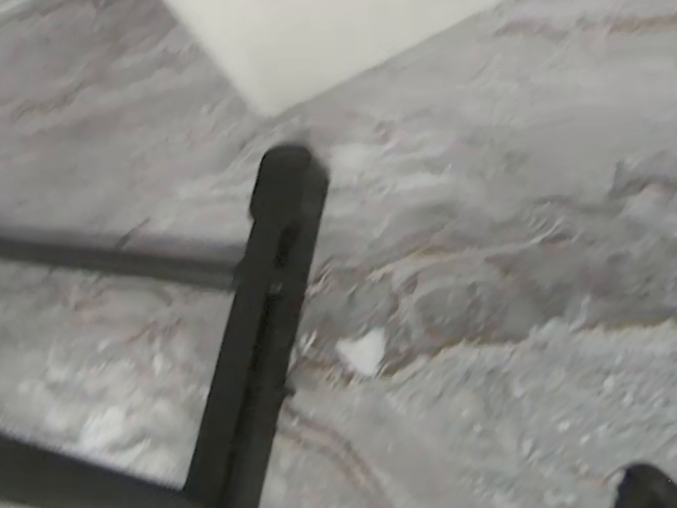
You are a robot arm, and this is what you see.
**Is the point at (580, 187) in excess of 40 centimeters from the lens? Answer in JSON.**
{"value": false}

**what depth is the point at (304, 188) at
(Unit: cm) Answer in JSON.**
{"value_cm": 33.8}

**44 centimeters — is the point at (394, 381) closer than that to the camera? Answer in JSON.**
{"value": true}

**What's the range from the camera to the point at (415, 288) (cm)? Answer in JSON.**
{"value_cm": 31.8}

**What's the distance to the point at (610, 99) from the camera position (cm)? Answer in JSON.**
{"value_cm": 32.1}

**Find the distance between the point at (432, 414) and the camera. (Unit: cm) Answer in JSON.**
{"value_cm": 29.7}

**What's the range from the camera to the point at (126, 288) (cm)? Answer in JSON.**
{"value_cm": 36.5}

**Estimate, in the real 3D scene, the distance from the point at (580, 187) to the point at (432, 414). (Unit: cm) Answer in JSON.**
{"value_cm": 11.1}

